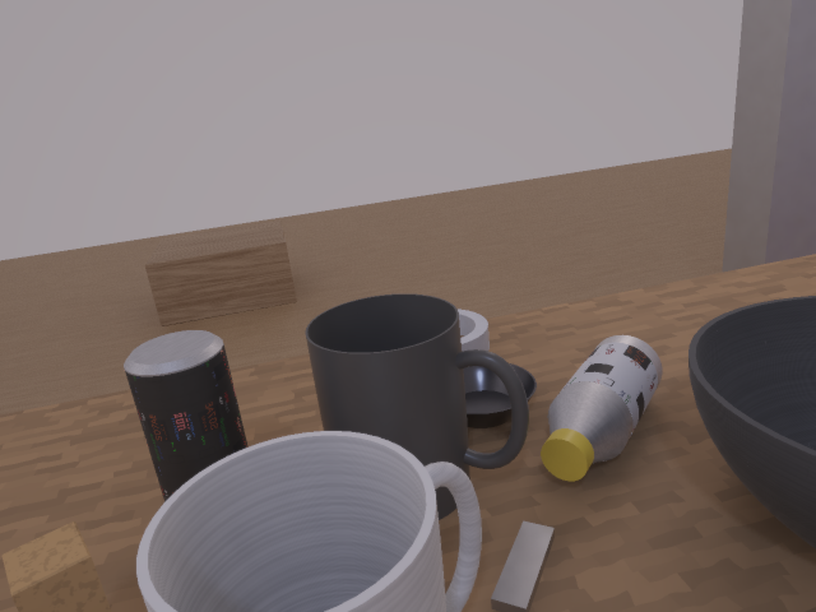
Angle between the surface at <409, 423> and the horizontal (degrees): 90 deg
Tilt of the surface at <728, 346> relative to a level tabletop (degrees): 76 deg
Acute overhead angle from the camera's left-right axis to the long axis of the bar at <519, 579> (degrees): 64 deg
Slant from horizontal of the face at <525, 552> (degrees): 0 deg
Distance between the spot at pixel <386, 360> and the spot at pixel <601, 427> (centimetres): 15.2 centimeters
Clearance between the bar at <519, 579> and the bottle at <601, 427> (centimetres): 3.8 centimeters
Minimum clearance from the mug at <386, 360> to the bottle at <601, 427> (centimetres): 1.8 centimeters
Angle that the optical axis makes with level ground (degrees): 20 deg
